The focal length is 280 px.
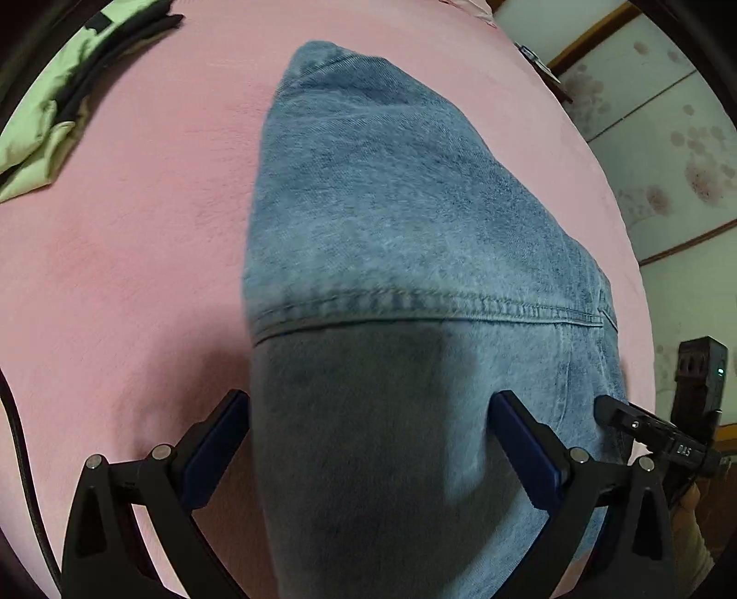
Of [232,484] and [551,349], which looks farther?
[551,349]

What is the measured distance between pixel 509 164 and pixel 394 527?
1.001ft

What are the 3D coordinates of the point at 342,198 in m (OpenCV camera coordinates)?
(-0.010, -0.045, 0.104)

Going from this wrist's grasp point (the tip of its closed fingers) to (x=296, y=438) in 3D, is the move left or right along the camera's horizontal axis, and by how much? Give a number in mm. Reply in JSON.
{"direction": "left", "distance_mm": 22}

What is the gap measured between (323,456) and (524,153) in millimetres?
357

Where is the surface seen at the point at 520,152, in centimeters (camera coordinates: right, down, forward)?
(17.7, -18.6, 25.6)

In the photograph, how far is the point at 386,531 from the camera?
77mm

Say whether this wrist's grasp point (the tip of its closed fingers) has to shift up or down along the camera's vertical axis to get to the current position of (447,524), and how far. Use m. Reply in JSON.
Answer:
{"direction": "down", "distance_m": 0.049}

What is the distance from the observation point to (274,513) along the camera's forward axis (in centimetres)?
7.8

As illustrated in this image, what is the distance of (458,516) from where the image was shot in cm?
9.0

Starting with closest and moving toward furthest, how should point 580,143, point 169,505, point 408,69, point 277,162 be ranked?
1. point 169,505
2. point 277,162
3. point 408,69
4. point 580,143

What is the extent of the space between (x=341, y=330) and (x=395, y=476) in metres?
0.052

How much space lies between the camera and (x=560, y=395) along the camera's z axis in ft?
0.445

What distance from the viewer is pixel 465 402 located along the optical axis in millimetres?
98

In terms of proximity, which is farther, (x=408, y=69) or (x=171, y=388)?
(x=408, y=69)

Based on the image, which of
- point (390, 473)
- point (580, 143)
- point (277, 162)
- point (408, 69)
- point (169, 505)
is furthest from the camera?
point (580, 143)

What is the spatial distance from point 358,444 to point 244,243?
0.329 ft

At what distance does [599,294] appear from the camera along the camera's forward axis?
6.52 inches

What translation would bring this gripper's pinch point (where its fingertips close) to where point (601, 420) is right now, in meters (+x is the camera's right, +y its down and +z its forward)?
(0.171, 0.044, 0.013)

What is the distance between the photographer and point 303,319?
87 millimetres

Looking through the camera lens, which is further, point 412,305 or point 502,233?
point 502,233

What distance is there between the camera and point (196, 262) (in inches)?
4.39

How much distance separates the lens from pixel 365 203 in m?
0.105

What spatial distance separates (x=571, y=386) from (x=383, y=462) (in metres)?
0.136

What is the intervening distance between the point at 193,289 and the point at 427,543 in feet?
0.474

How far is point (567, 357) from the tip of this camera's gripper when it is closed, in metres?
0.122

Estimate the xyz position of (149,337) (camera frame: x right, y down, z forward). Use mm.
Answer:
(-94, 11, 96)
